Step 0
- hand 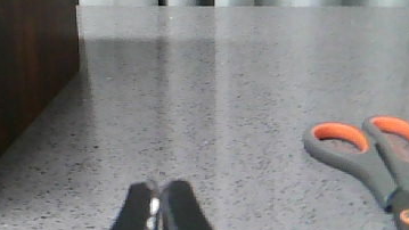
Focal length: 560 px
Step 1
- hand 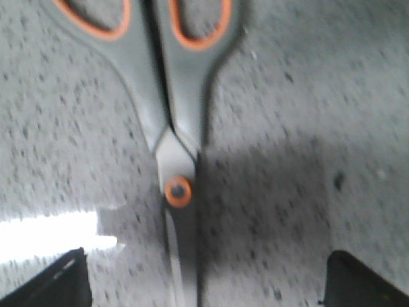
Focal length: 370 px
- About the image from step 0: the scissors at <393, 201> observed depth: 0.295 m
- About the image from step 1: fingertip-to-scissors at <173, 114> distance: 0.067 m
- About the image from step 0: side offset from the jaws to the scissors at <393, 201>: right 0.122 m
